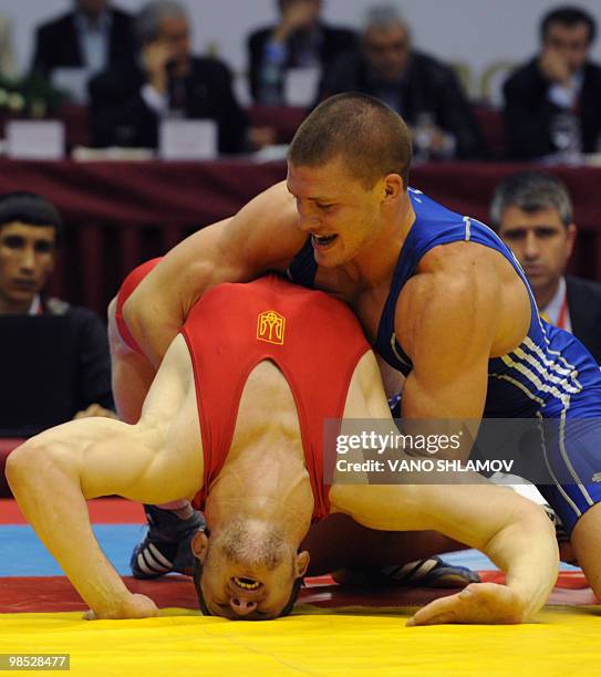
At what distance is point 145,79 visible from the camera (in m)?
13.8

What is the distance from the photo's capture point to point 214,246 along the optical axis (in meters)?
6.86

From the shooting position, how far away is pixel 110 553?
785 cm

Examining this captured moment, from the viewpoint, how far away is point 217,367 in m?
6.13

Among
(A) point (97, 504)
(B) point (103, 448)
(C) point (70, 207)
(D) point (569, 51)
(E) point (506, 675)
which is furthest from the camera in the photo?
(D) point (569, 51)

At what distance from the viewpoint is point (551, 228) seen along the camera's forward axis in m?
9.97

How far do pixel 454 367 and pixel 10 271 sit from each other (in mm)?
4383

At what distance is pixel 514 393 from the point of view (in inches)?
272

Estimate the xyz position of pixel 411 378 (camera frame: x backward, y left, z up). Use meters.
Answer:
(-6.26, -0.23, -0.09)

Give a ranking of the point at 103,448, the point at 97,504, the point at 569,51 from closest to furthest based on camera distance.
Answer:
the point at 103,448 → the point at 97,504 → the point at 569,51

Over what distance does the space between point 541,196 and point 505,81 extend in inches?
149

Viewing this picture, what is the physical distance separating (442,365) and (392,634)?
3.18 ft

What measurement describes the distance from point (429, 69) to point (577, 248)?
1878mm

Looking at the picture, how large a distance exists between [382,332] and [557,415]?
0.61 meters

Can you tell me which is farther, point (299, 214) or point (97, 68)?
point (97, 68)

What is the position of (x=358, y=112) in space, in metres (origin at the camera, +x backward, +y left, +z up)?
(-6.21, -0.12, 0.48)

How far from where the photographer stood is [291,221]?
662 centimetres

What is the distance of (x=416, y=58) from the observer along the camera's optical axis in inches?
522

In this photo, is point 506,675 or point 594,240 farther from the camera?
point 594,240

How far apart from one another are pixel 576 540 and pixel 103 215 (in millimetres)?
5159

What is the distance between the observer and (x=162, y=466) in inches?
229

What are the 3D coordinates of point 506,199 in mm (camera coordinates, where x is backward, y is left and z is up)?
(-10102, -704, 475)

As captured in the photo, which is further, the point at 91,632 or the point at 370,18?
the point at 370,18
